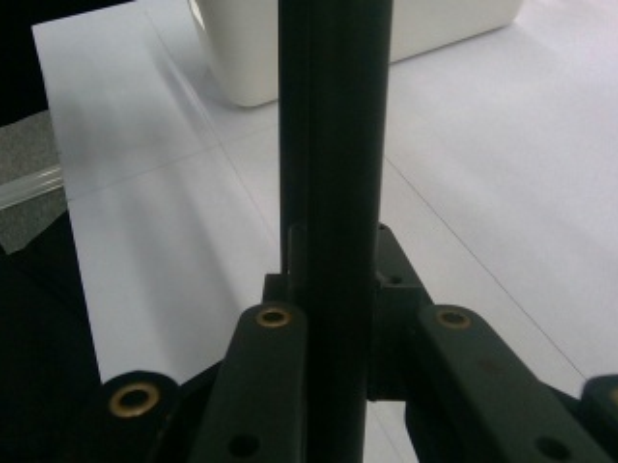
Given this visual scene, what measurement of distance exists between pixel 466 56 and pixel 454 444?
0.35 m

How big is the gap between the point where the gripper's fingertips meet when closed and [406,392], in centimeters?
4.2

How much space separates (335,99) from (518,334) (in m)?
0.19

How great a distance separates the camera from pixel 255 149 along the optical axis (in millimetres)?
292

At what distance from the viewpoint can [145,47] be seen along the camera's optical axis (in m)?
0.38

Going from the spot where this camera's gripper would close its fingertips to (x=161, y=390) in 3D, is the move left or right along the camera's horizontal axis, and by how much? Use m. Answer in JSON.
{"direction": "left", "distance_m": 0.027}

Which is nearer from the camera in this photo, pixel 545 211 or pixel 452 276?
pixel 452 276

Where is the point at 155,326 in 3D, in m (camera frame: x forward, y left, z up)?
(0.217, 0.080, -0.050)

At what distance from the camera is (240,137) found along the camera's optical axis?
300 mm

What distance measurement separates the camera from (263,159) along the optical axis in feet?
0.94

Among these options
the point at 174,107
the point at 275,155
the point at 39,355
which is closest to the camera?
the point at 39,355

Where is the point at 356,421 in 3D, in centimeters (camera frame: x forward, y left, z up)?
(8.3, -0.9, -3.7)

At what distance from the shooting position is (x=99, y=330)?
8.55 inches

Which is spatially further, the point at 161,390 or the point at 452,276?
the point at 452,276

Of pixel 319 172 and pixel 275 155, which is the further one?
pixel 275 155

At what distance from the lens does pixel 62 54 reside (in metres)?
0.38

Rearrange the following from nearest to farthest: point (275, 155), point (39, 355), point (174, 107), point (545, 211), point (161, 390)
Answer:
point (161, 390) → point (39, 355) → point (545, 211) → point (275, 155) → point (174, 107)

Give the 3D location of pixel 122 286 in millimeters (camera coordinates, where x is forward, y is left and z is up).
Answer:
(233, 105, -31)

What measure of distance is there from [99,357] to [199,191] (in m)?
0.12

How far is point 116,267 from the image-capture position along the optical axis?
0.24 meters

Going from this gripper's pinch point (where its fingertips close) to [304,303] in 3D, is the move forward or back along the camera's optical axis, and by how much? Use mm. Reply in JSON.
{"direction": "back", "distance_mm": 31}

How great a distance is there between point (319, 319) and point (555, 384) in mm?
167

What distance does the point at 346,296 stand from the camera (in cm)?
7.5

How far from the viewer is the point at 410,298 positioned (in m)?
0.08

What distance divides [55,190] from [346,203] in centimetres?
144.2

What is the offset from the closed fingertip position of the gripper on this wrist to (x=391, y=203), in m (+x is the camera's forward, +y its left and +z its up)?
(0.145, -0.044, 0.024)

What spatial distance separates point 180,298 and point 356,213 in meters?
0.18
